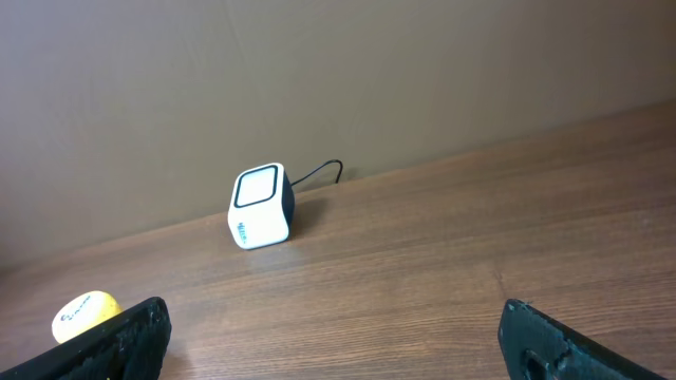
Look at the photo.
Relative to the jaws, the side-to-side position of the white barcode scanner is 108 mm left.
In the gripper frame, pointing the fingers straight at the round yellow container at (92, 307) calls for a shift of 242 mm left and 177 mm down.
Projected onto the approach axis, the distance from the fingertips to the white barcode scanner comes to 386 mm.
